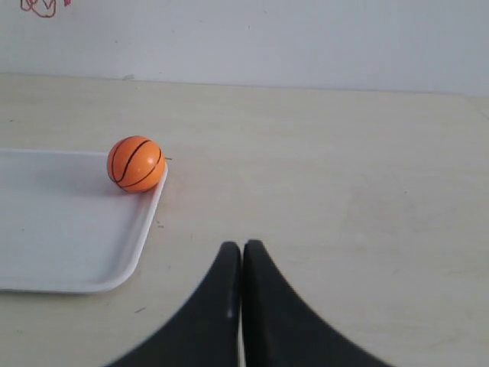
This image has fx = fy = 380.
**Where's the white tray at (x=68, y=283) relative to you, gripper frame, all three ways?**
Left by 14.5 cm, then down by 13.1 cm, then forward by 16.6 cm.

**Give the horizontal offset in the image from the fingertips to the orange ball.**
Left by 10.5 cm.

**10 cm forward along the gripper axis — would that still leave it short of the orange ball?**
Yes.

